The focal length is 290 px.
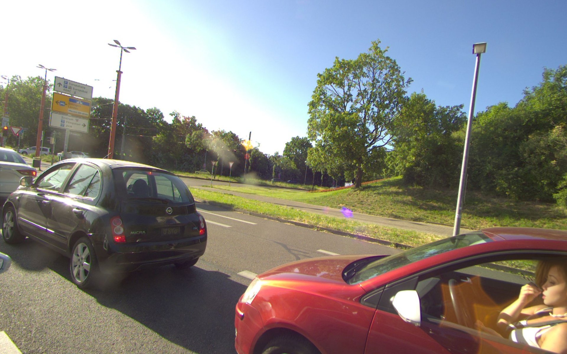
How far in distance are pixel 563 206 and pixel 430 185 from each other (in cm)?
661

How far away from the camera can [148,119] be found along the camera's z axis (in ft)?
234

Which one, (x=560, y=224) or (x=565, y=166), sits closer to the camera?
(x=560, y=224)

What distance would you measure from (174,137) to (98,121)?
53.6 ft

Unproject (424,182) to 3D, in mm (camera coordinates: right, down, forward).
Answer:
(10032, -181, 20937)

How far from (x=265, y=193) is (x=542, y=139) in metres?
22.3

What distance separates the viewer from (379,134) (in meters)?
25.2

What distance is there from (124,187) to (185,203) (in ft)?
2.87

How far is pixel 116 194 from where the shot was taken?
3.51 metres

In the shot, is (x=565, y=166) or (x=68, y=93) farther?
(x=68, y=93)

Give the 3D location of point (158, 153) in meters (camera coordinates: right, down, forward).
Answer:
(-31.38, -7.55, 72.14)

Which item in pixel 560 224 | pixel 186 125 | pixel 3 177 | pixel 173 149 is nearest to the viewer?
pixel 3 177

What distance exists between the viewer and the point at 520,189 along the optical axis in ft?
54.3

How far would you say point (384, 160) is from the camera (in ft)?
66.4

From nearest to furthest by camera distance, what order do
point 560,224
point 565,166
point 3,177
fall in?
point 3,177 → point 560,224 → point 565,166

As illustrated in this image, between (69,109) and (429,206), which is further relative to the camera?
(69,109)

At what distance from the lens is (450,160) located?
19.8 m

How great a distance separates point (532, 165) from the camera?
55.2 ft

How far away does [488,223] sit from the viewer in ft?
48.2

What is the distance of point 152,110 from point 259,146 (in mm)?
32350

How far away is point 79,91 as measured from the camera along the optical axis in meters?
20.3

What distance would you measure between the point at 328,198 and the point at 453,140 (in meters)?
10.6

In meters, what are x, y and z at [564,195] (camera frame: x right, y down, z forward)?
(14.07, 0.51, 14.66)
